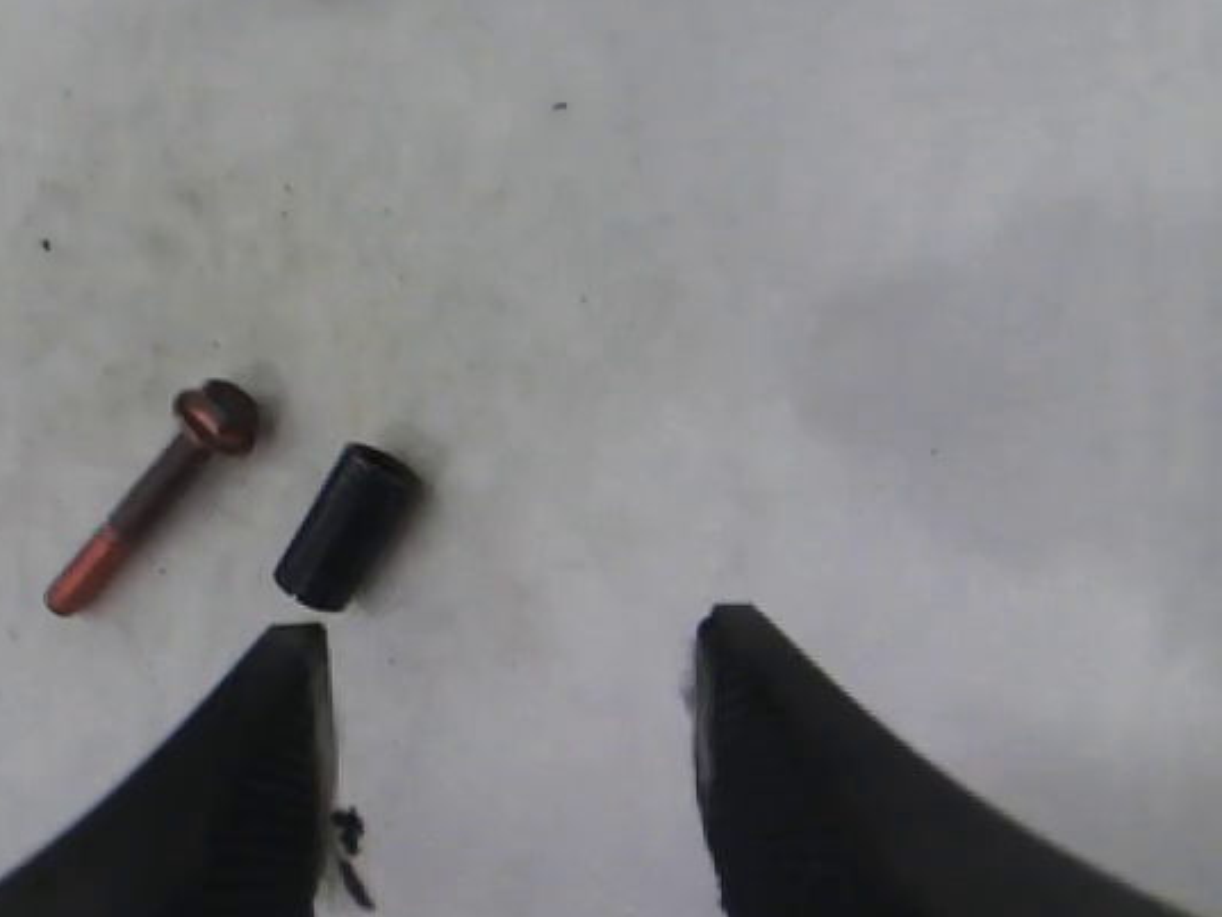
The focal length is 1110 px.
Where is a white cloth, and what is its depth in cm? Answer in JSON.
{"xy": [790, 158], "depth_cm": 20.4}
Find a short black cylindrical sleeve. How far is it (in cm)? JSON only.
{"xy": [344, 524], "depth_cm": 21.8}
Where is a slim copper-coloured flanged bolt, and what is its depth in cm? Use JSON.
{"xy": [155, 501], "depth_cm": 24.6}
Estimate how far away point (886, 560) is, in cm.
19.5
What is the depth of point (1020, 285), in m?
0.189
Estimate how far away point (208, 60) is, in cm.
24.9
